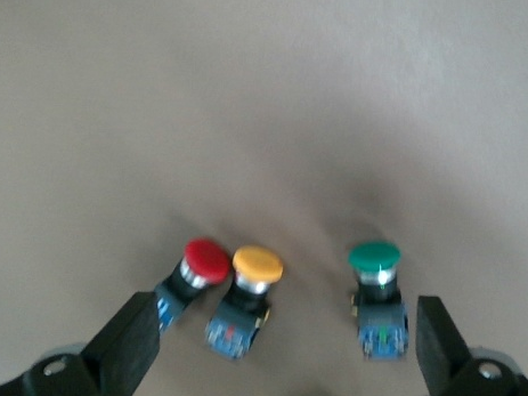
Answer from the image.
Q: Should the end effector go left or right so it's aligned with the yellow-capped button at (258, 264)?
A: Left.
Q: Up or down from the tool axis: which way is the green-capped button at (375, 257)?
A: Down.
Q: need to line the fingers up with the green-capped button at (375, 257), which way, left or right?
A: Right.
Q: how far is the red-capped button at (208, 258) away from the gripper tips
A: Approximately 18.4 centimeters.
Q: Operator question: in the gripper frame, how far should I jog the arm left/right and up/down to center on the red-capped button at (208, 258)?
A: 7.2 centimeters left; 4.4 centimeters down.
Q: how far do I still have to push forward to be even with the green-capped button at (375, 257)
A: Approximately 14.6 centimeters.
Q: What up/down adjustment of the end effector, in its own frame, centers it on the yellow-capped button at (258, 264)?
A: 4.8 centimeters down.
